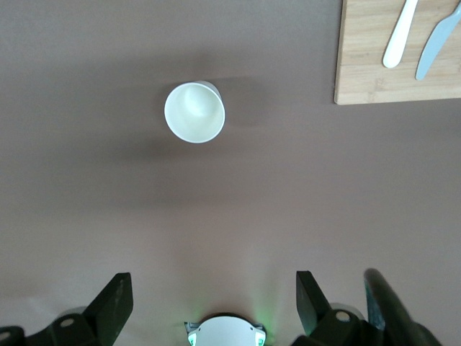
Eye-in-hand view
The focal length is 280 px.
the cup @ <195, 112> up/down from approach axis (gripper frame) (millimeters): up: 122
